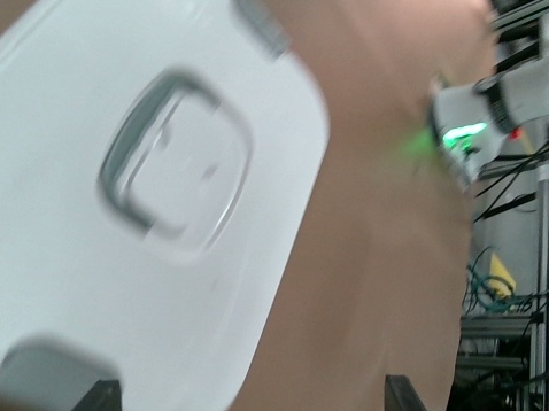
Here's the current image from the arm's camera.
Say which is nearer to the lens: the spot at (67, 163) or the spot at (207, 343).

the spot at (67, 163)

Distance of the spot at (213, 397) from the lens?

29.1 cm

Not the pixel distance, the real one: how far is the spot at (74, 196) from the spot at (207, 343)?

12.6 cm

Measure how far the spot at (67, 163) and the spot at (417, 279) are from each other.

68.9 cm

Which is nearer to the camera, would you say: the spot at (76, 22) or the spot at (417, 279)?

the spot at (76, 22)

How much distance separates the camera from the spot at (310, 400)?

55.5 cm

